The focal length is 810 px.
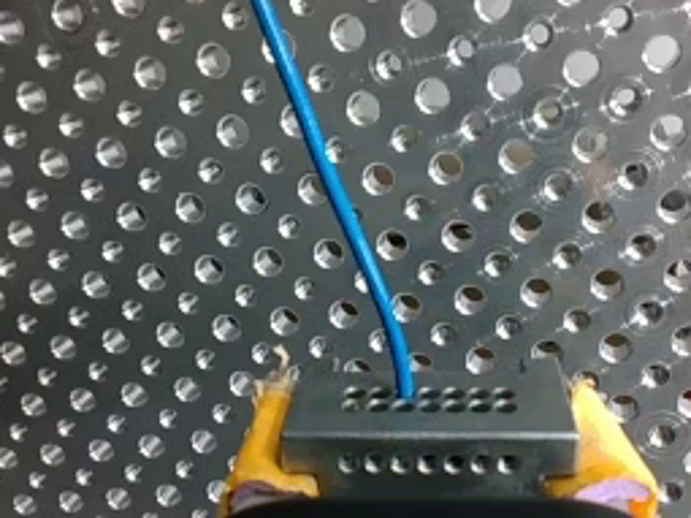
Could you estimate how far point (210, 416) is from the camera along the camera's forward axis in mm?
278

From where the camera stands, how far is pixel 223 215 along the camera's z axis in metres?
0.253

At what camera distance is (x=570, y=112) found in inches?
8.49

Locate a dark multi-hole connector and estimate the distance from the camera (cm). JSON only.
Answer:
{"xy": [429, 429], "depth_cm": 11.1}

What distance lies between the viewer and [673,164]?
0.212m

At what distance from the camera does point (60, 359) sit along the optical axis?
286 mm

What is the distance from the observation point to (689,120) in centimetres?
20.8

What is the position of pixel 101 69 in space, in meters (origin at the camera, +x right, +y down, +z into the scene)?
(-0.070, -0.055, 0.248)

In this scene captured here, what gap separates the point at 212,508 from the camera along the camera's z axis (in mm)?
291

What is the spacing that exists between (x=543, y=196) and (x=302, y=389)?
12.4 cm

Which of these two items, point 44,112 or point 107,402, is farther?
point 107,402

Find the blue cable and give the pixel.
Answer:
(331,185)

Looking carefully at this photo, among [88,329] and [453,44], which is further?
[88,329]

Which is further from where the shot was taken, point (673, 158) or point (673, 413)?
point (673, 413)

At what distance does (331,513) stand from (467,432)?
3.4 cm

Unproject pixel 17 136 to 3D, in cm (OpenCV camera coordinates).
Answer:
(-10.1, -3.7, 26.6)

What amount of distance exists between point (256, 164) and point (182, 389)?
0.085 m

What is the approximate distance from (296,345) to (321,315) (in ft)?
0.046

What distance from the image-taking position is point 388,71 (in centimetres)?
22.7
